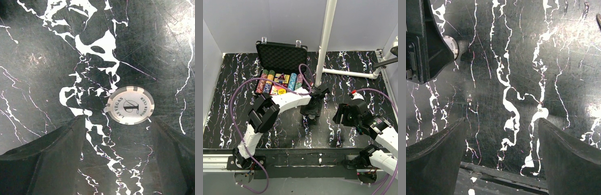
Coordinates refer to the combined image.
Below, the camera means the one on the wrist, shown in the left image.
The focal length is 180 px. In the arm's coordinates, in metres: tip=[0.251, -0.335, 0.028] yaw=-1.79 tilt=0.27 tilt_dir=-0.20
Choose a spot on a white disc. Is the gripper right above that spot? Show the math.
White disc: at (131, 105)
Spot straight below the gripper: (117, 113)
Offset right in the picture ≈ 0.011 m
Offset up in the picture ≈ 0.010 m
Picture right, in the arm's axes = (cos(yaw), sin(yaw)) = (cos(-1.79), sin(-1.79)) = (-0.217, -0.976)
Picture up, in the arm's axes = (-sin(yaw), cos(yaw)) = (0.976, -0.217)
Move = offset right × picture right + offset up × picture up = 0.011 × (-0.217, -0.976) + 0.010 × (0.976, -0.217) = (0.007, -0.013) m
Goal = tip + move = (0.251, -0.335) + (0.007, -0.013) = (0.258, -0.348) m
Length of the move = √(0.007² + (-0.013)²) = 0.015 m
Lined up (within 0.02 m)? 0.015 < 0.02, so yes
